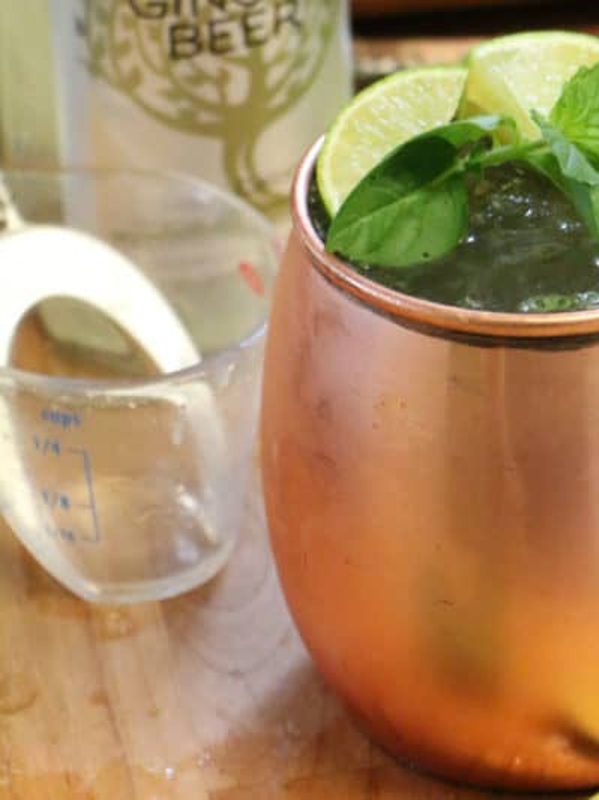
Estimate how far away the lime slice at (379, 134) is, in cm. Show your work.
Edge pixels: (317, 189), (464, 69)
True size ≈ 3.1 cm
Size in the image = √((464 − 317)² + (189 − 69)²) = 190 px
Focal length ≈ 2950 px
Depth = focal length × true size / size in the image = 2950 × 3.1 / 190 = 48.1 cm
